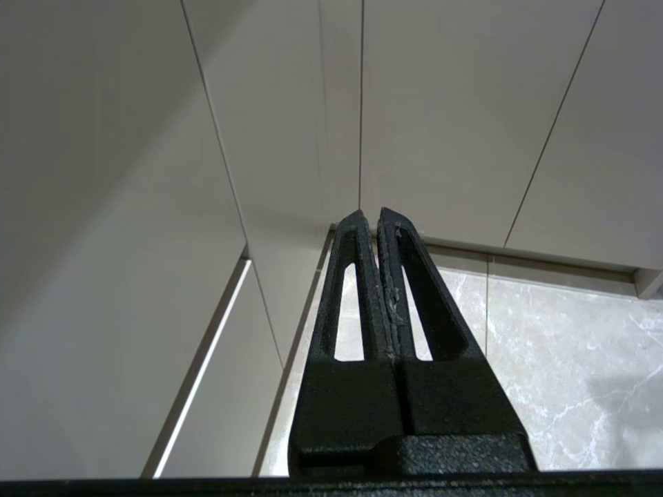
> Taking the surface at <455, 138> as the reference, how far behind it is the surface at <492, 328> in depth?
~5.8 in
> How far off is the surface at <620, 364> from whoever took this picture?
~34.7 in
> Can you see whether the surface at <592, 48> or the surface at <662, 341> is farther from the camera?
the surface at <662, 341>
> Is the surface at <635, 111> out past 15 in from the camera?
yes
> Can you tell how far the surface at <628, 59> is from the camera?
~23.9 in
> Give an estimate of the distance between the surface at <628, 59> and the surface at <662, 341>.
~23.8 in
